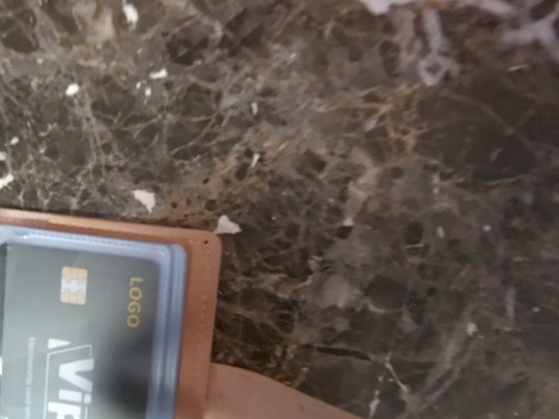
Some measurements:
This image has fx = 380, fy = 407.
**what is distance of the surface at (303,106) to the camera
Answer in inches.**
Roughly 5.1 in

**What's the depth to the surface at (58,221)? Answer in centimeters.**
Roughly 11.6 cm

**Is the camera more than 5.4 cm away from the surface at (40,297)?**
Yes

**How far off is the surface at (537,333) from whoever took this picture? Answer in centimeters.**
Roughly 14.0 cm

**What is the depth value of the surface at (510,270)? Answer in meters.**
Roughly 0.139 m

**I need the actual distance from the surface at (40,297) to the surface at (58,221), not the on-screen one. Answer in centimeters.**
Roughly 2.4 cm

